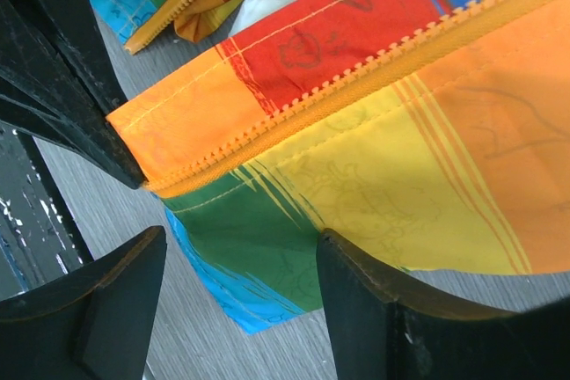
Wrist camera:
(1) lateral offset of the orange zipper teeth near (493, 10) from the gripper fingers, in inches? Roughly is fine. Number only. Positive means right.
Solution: +3
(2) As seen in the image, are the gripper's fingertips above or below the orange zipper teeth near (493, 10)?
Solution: below
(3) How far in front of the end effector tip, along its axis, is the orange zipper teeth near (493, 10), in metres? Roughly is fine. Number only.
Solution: 0.02
